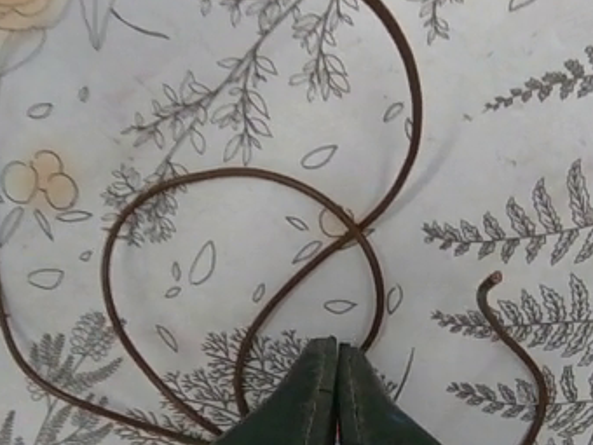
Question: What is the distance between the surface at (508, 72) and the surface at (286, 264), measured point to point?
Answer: About 0.061 m apart.

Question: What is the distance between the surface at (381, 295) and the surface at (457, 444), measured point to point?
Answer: About 0.041 m apart.

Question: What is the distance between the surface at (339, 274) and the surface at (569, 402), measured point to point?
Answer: About 0.060 m apart.

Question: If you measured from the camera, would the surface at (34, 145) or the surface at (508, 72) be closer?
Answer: The surface at (508, 72), I think.

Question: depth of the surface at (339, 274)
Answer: Approximately 0.151 m.

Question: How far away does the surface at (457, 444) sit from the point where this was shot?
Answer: About 0.155 m from the camera.

